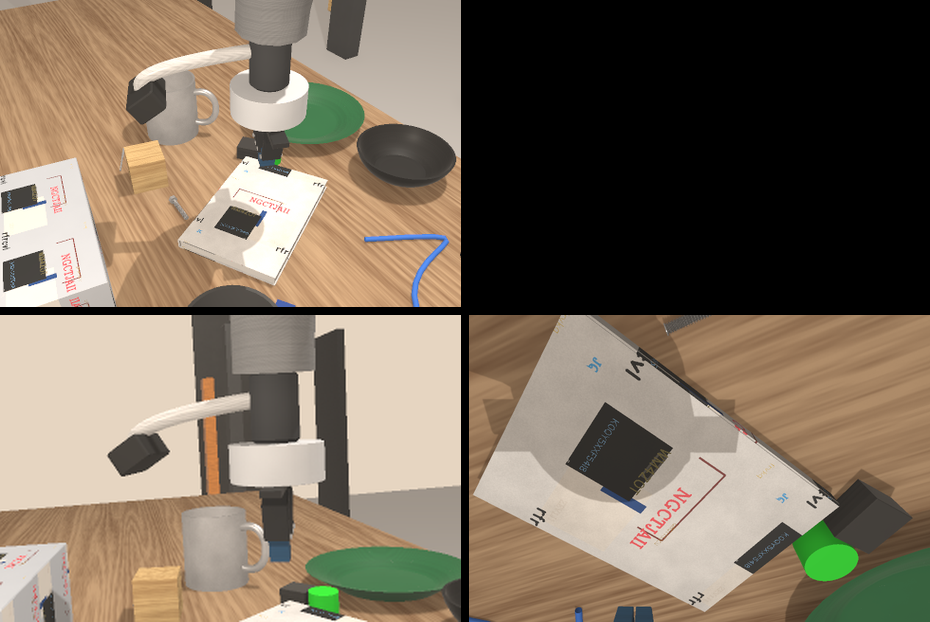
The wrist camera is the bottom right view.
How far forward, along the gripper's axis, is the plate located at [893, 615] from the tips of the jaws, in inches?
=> 3.3in
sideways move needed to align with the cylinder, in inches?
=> 4.3in to the right
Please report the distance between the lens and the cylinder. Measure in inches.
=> 7.7in
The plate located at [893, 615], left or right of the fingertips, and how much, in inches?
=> 7.6in to the right
